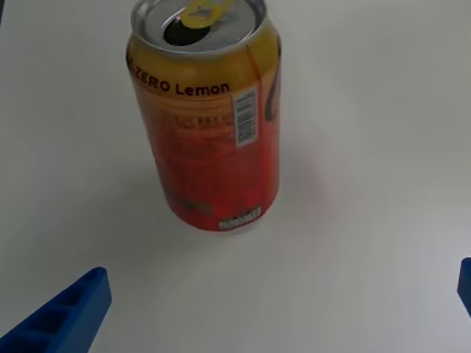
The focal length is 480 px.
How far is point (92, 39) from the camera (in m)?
0.375
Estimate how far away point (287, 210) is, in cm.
27.4
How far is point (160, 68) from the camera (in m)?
0.182
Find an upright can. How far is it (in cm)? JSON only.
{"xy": [206, 106], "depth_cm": 18.8}
